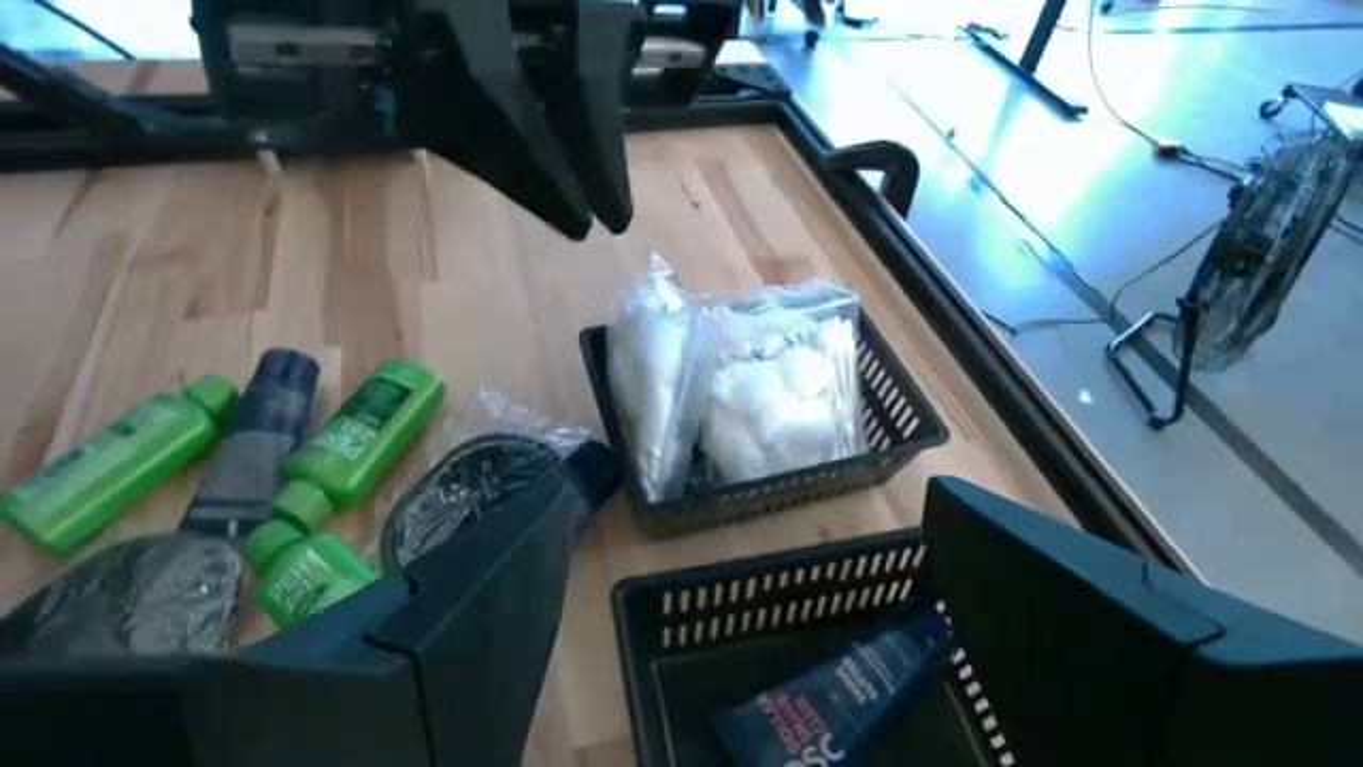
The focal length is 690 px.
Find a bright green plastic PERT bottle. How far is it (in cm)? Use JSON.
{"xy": [107, 476], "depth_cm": 30.4}
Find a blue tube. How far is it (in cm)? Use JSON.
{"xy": [806, 723], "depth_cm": 26.6}
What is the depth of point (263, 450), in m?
0.325
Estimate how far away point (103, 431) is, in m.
0.316
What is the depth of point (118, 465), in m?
0.307
